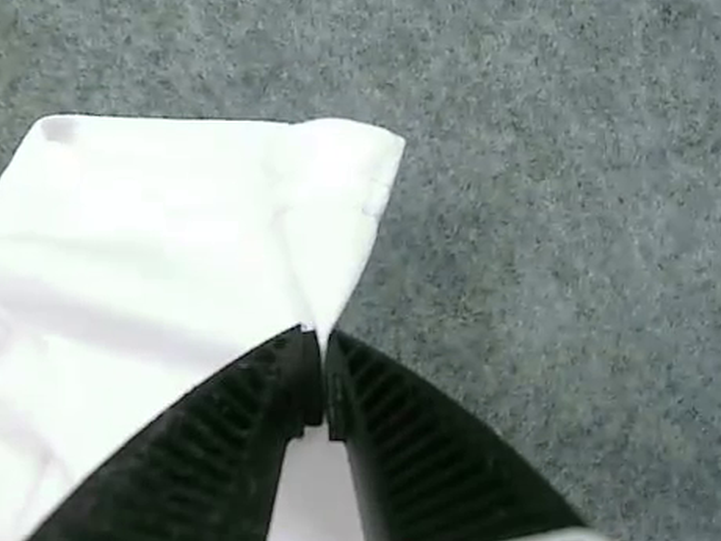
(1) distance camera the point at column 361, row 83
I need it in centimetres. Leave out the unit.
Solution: 22.6
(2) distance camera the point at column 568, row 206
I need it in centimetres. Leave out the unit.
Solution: 23.9
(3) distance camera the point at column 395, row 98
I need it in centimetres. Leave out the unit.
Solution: 22.8
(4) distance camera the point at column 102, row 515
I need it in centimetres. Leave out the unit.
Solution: 8.5
